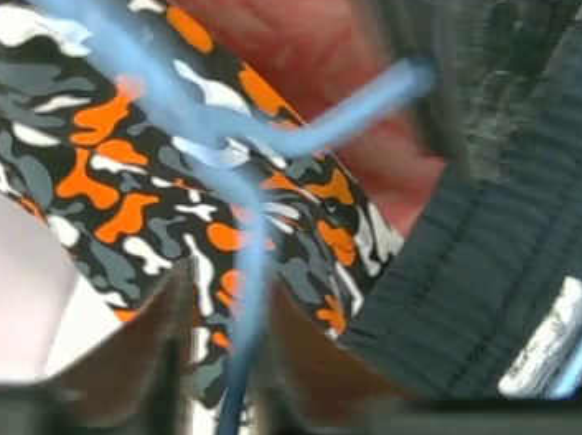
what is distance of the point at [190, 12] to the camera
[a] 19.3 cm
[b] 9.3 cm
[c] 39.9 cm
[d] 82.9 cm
[c]
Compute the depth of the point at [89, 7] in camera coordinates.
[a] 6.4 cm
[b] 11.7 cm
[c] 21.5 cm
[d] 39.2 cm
[c]
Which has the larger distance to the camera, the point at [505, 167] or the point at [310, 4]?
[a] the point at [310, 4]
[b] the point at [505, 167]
[a]
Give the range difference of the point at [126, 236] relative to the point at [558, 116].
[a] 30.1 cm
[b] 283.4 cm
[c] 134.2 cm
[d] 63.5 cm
[a]
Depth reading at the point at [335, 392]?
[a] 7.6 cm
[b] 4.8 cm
[a]
